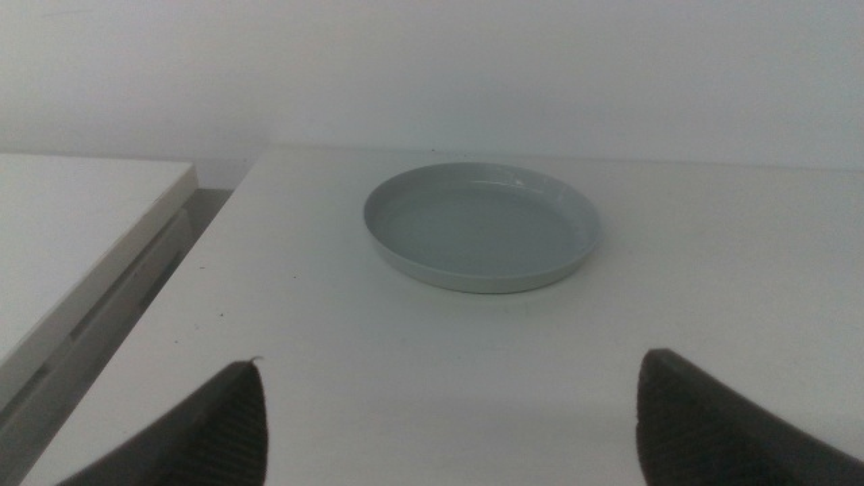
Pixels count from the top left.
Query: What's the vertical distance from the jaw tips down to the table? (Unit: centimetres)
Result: 15.7 cm
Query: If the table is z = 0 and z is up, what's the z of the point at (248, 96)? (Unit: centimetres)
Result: 4.7 cm
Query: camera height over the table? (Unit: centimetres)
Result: 24.4 cm
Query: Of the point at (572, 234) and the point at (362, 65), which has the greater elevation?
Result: The point at (362, 65)
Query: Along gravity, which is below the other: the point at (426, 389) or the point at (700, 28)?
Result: The point at (426, 389)
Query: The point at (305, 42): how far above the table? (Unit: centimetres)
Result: 10.1 cm
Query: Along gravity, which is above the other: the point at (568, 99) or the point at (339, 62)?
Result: The point at (339, 62)
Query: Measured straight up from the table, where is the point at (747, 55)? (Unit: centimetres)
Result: 10.5 cm
